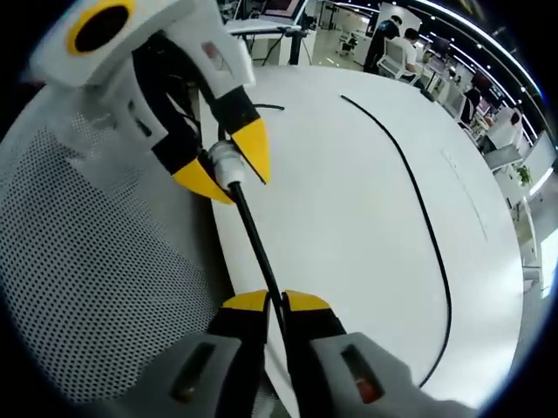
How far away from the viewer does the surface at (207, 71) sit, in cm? Roughly 6.9 cm.
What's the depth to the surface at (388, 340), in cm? Roughly 15.8 cm.
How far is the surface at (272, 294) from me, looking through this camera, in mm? Roughly 108 mm.
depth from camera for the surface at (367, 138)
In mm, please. Roughly 311 mm.
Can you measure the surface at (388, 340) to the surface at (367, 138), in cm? Roughly 34.1 cm.
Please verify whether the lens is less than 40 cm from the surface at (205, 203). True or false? True.
